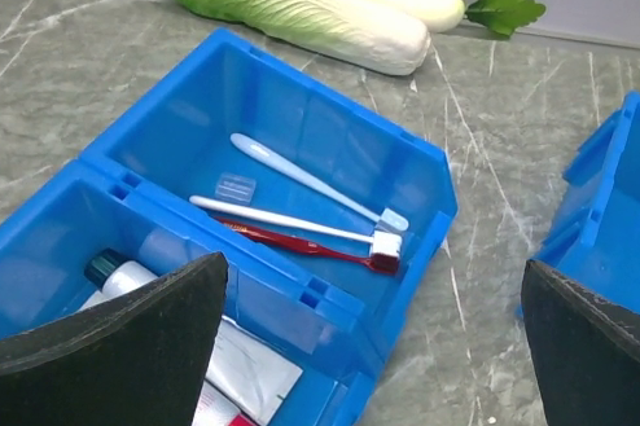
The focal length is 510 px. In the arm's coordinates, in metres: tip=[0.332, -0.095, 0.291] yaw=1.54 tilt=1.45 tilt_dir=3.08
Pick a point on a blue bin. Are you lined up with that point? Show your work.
Blue bin: at (331, 315)
Where the gripper would land if lowered vertically: (283, 423)
Offset right in the image ≈ 0.013 m
Offset up in the image ≈ 0.046 m
Image right, in the arm's axes = (cos(yaw), sin(yaw)) = (cos(1.54), sin(1.54)) = (0.031, 1.000)
Image up, in the arm's axes = (-sin(yaw), cos(yaw)) = (-1.000, 0.031)
Move = offset right × image right + offset up × image up = 0.013 × (0.031, 1.000) + 0.046 × (-1.000, 0.031) = (-0.046, 0.014) m
Goal = tip + move = (0.332, -0.095) + (-0.046, 0.014) = (0.286, -0.081) m
Length of the move = √((-0.046)² + 0.014²) = 0.048 m
Lined up (within 0.02 m)? 0.048 ≥ 0.02, so no
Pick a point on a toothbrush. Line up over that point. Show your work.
Toothbrush: at (253, 148)
Where the gripper would land if lowered vertically: (283, 423)
Offset right in the image ≈ -0.059 m
Offset up in the image ≈ 0.230 m
Image right, in the arm's axes = (cos(yaw), sin(yaw)) = (cos(1.54), sin(1.54)) = (0.031, 1.000)
Image up, in the arm's axes = (-sin(yaw), cos(yaw)) = (-1.000, 0.031)
Move = offset right × image right + offset up × image up = -0.059 × (0.031, 1.000) + 0.230 × (-1.000, 0.031) = (-0.232, -0.052) m
Goal = tip + move = (0.332, -0.095) + (-0.232, -0.052) = (0.100, -0.147) m
Length of the move = √((-0.232)² + (-0.052)²) = 0.238 m
Lined up before moving (within 0.02 m)? 0.238 ≥ 0.02, so no
